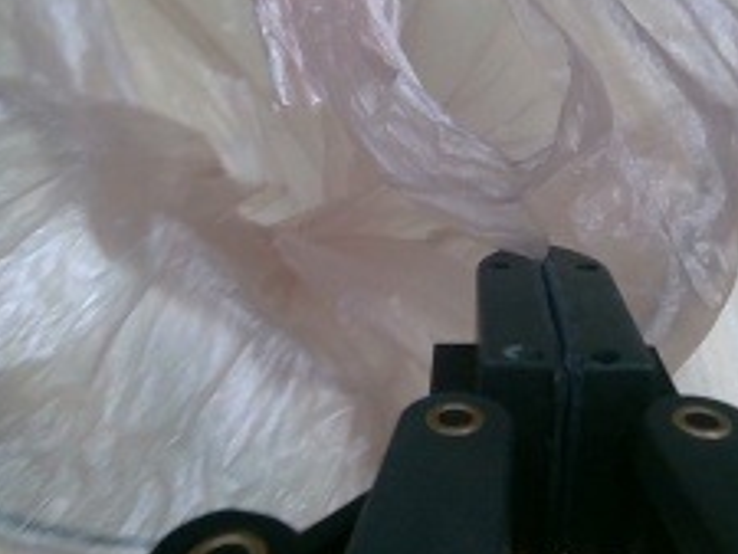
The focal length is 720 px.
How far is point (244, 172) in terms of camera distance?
0.846 feet

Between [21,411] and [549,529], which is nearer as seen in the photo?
[549,529]

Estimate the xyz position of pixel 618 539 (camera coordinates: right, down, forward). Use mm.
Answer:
(28, 30, 79)

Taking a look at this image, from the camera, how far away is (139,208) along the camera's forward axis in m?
0.253

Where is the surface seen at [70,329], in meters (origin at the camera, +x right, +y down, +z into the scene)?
(-0.093, 0.016, 0.240)

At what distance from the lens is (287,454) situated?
0.225 metres

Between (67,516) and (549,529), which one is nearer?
(549,529)

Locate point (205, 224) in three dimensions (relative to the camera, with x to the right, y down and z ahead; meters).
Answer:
(-0.054, -0.018, 0.251)

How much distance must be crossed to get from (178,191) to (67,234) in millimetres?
37

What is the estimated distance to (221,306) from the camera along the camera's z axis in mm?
242

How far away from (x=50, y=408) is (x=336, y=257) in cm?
9.8

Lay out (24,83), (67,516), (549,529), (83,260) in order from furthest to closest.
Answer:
(24,83) → (83,260) → (67,516) → (549,529)

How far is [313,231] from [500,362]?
0.519 ft

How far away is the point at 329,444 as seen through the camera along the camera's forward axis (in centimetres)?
22.5

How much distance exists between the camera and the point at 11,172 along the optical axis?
254 millimetres

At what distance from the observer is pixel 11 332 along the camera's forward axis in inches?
9.38

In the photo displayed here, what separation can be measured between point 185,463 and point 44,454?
0.137ft

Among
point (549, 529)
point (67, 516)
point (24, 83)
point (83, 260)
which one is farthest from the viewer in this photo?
point (24, 83)

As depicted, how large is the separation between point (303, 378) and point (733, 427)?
176mm

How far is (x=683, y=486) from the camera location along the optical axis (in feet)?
0.194

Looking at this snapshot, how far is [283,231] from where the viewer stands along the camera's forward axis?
24.0cm

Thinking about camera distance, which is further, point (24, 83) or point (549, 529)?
point (24, 83)
